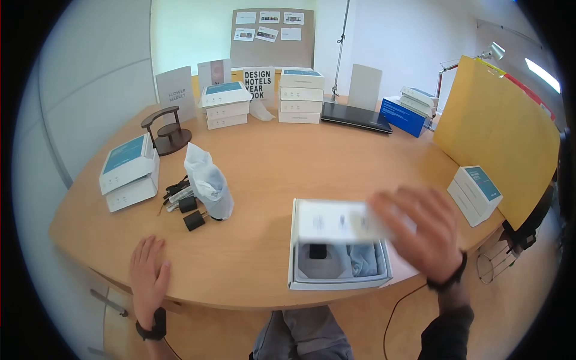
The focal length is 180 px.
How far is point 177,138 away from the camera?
0.636 meters

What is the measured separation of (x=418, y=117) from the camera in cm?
72.2

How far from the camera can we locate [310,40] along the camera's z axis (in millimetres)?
2051

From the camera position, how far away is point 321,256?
308mm

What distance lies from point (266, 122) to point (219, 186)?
0.500m

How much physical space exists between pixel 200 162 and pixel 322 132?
19.99 inches

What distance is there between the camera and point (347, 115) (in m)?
1.063

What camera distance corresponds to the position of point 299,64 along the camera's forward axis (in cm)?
223.5

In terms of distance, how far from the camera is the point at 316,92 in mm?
682

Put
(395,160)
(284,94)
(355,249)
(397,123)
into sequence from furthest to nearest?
(397,123)
(284,94)
(395,160)
(355,249)

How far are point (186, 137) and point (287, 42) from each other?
2.264 meters

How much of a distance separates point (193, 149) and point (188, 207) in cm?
13.6

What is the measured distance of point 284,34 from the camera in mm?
1997

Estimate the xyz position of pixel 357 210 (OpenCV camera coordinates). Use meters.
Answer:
(0.070, 0.038, 0.187)

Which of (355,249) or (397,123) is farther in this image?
(397,123)

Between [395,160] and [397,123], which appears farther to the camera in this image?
[397,123]

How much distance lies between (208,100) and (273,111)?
36.8 centimetres

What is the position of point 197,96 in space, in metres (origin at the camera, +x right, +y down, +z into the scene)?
(-0.464, -0.384, 0.751)

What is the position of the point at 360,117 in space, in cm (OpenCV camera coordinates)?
(40.8, -35.2, 102.2)

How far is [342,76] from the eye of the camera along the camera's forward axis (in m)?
2.641

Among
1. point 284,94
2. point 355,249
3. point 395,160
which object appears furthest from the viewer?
point 284,94

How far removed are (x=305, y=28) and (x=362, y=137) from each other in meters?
2.226
